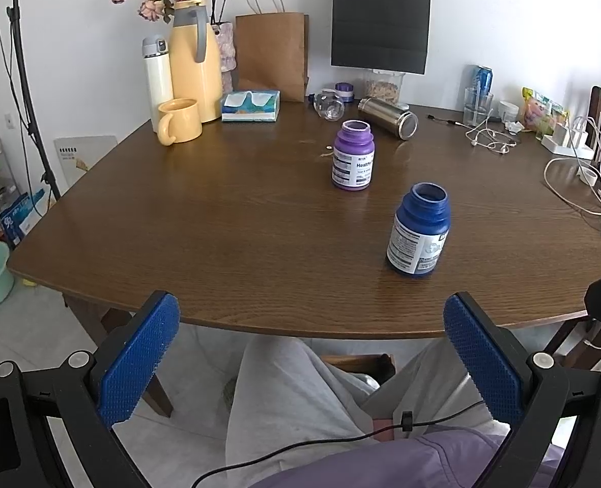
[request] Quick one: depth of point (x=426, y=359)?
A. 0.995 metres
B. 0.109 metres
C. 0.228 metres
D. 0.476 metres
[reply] D.
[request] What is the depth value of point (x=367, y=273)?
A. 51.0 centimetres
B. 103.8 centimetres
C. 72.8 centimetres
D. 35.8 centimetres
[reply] D.
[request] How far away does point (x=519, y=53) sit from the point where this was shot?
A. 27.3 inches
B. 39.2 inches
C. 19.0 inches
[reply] A.
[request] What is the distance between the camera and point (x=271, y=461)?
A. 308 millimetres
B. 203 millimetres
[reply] A.
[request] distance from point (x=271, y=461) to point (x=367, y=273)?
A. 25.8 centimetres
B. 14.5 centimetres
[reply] A.
